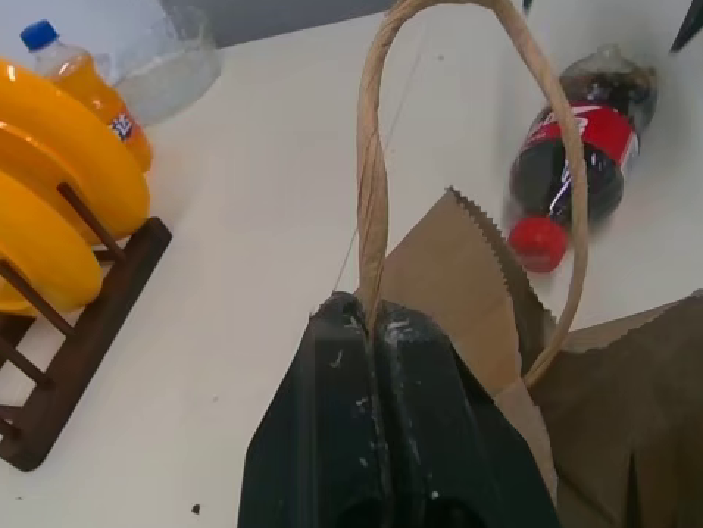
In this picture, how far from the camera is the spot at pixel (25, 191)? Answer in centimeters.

30.7

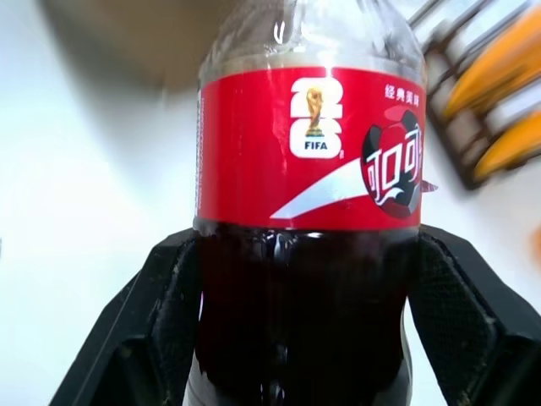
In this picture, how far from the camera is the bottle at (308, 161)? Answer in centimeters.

6.8

